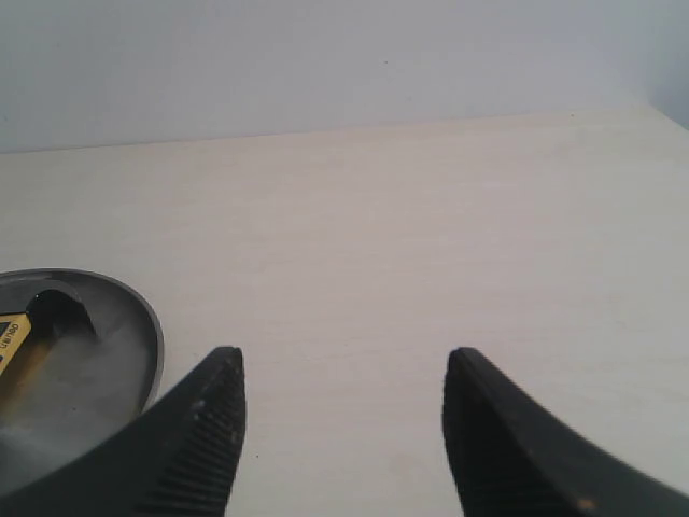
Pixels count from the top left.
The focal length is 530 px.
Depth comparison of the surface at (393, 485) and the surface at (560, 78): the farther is the surface at (560, 78).
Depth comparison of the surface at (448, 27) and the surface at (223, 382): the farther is the surface at (448, 27).
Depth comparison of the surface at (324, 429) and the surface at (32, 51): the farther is the surface at (32, 51).
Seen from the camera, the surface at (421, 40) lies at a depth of 60.9 cm.
